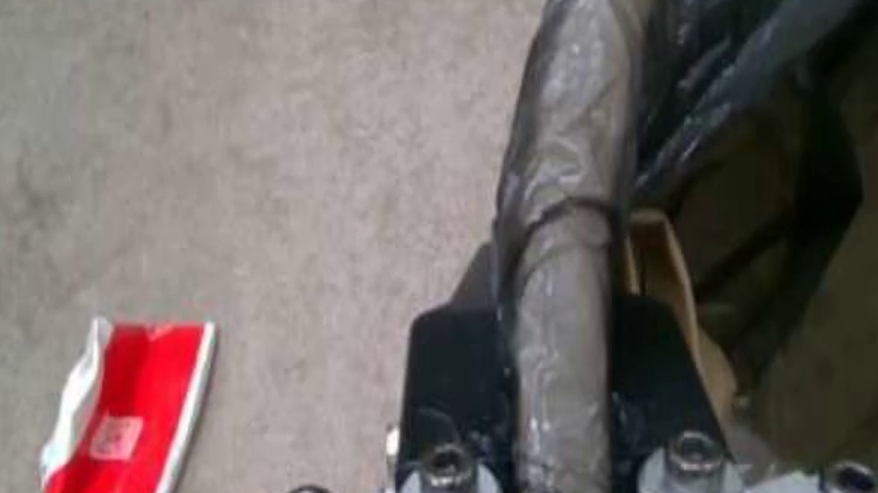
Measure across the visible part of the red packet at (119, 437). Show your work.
True span ~ 8.4 cm
Edge pixels: (57, 416), (184, 459)
Apparent span = sqrt((184 - 57)**2 + (459 - 416)**2) = 134 px
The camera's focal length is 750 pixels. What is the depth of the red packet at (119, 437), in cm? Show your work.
Depth = focal length * true span / apparent span = 750 * 8.4 / 134 = 47.0 cm
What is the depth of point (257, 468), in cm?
52.5
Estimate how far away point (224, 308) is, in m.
0.59
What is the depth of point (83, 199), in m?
0.64
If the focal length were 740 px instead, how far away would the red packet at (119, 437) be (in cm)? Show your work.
Depth = focal length * true span / apparent span = 740 * 8.4 / 134 = 46.4 cm
